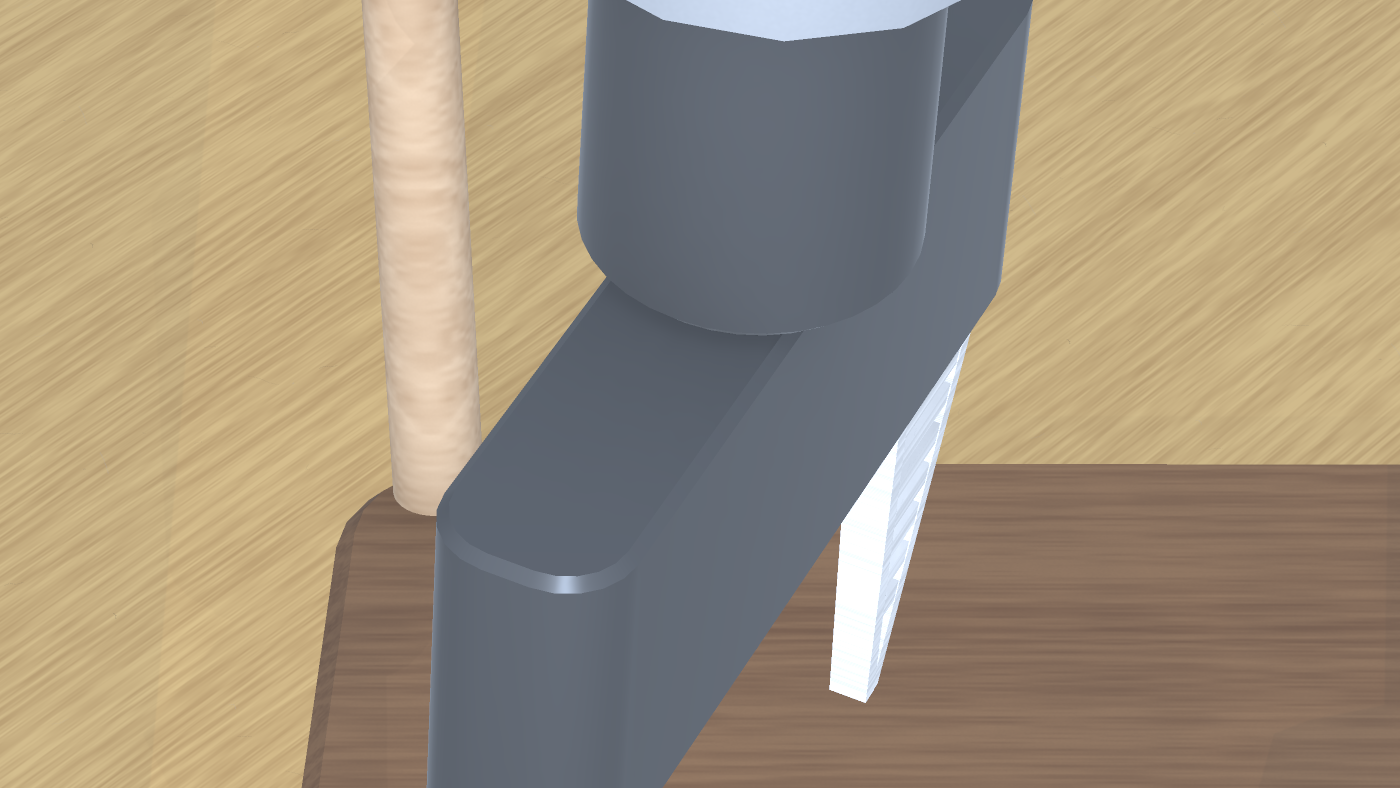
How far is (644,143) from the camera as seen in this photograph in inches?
32.61

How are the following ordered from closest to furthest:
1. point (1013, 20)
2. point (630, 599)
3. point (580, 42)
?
point (630, 599) < point (1013, 20) < point (580, 42)

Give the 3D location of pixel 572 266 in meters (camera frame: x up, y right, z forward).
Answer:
(0.057, -0.057, 2.907)

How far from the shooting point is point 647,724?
2.766ft

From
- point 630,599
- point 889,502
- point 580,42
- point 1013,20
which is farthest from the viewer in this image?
point 580,42

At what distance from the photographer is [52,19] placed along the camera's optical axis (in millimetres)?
3094

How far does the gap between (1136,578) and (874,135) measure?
1114 millimetres

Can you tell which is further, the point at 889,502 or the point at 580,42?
the point at 580,42

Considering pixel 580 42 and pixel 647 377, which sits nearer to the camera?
pixel 647 377

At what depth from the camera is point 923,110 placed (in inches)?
32.79

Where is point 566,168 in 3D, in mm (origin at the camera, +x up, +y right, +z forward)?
(104, -62, 2974)

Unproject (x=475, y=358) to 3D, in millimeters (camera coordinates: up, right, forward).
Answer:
(11, -68, 1946)

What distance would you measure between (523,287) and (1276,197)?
1.139 ft

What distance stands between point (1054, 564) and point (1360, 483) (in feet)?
0.336

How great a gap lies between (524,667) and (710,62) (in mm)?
81

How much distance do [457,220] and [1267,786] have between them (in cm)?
29.3

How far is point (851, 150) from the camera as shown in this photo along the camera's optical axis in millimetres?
825

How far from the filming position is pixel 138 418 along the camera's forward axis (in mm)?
2817

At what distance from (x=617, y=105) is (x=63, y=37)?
7.462 ft

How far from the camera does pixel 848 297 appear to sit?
0.843 m

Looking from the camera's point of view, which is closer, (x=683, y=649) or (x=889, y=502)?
(x=683, y=649)

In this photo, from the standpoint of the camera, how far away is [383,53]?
187.4 centimetres

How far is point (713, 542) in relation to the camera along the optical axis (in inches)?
33.21
